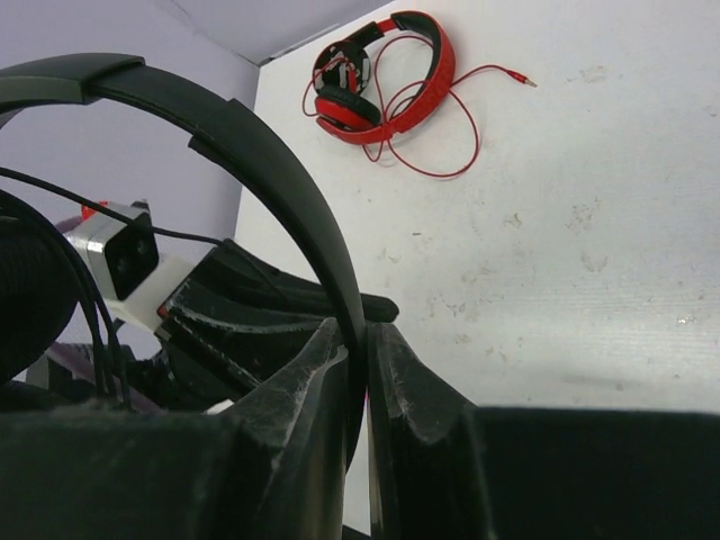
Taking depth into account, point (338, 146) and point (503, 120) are 26 cm apart.
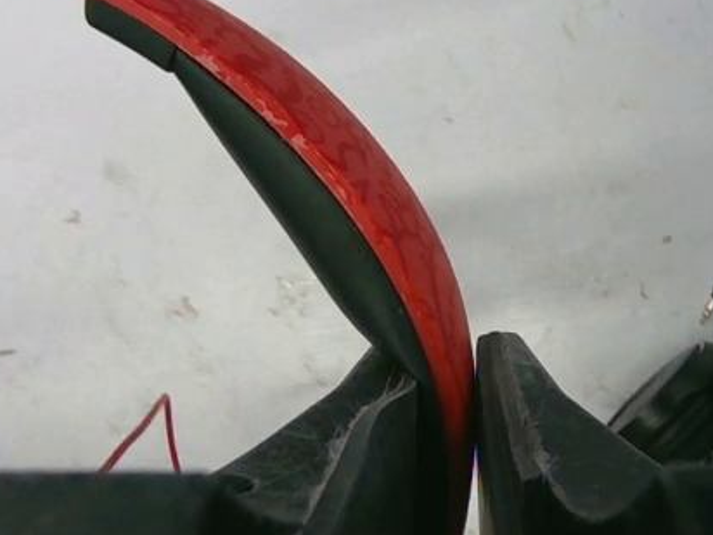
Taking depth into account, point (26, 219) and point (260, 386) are 19 cm apart.
